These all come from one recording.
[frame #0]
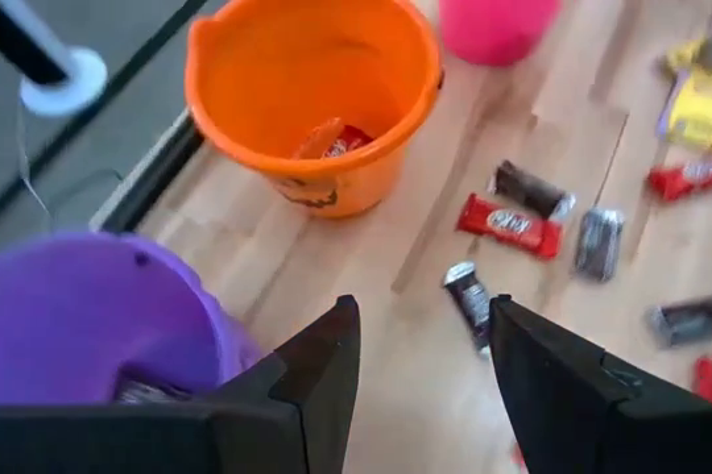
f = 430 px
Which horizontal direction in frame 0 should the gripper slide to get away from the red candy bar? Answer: Left.
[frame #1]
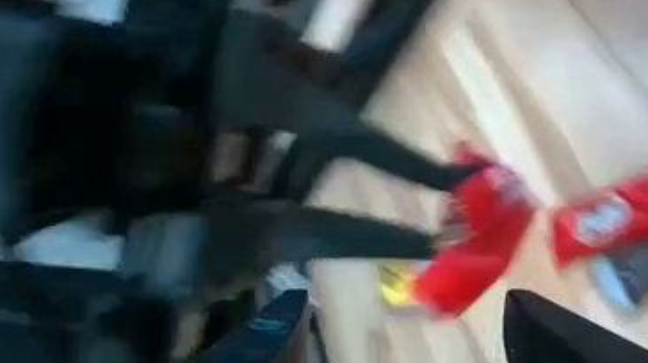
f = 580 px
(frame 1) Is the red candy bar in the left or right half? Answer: Right.
